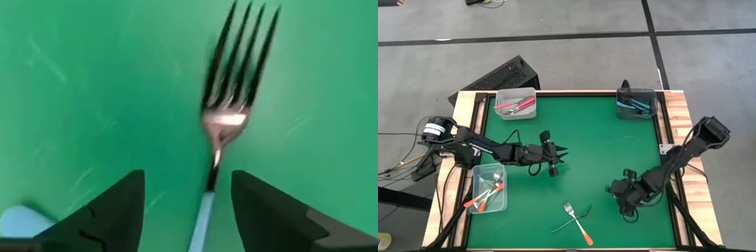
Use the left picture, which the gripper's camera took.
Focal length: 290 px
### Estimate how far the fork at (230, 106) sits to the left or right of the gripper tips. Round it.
Right: 2 cm

